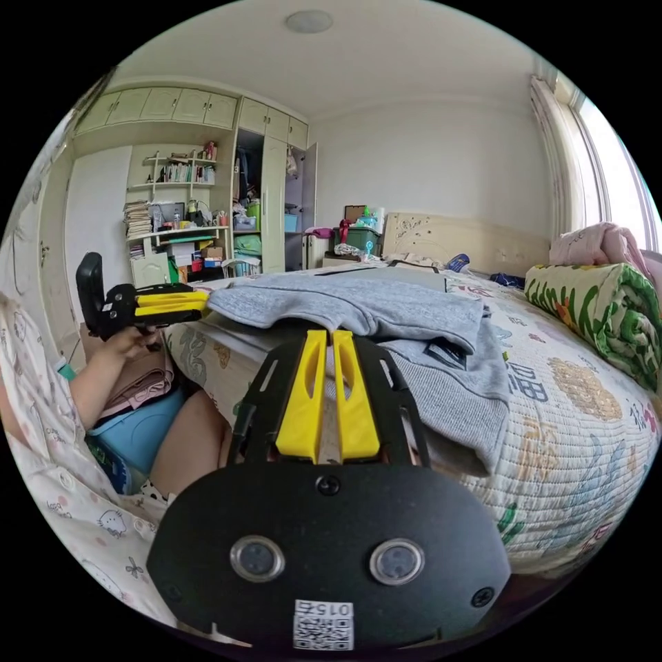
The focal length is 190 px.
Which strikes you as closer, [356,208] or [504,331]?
[504,331]

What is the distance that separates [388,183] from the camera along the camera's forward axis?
8.202 ft

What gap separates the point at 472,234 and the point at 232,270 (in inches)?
142.81

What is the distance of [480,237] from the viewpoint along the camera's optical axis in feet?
6.639

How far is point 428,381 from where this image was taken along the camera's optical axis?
203 millimetres

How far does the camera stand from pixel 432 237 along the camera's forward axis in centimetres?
240.5

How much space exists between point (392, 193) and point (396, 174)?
0.353 metres

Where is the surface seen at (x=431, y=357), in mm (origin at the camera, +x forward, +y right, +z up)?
(253, 145, -33)

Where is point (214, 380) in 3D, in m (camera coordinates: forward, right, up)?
(0.387, -0.262, -0.104)

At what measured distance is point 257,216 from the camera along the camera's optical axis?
112.43 inches

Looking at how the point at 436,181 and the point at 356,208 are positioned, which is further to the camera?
the point at 356,208

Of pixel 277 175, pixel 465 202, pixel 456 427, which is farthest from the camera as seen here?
pixel 277 175

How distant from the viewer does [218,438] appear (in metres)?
0.425

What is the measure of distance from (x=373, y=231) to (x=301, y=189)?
2.018 metres

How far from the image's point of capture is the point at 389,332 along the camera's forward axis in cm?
27.7

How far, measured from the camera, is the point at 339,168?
277.6 centimetres

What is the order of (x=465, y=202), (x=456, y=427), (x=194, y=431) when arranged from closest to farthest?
(x=456, y=427), (x=194, y=431), (x=465, y=202)

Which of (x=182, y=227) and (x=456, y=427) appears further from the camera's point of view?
(x=182, y=227)

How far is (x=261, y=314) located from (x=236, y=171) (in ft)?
11.405

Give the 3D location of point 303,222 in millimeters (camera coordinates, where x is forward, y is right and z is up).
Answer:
(3550, -543, 2270)

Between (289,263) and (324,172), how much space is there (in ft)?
6.519

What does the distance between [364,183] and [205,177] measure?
2.723 metres

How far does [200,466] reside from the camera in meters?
0.362
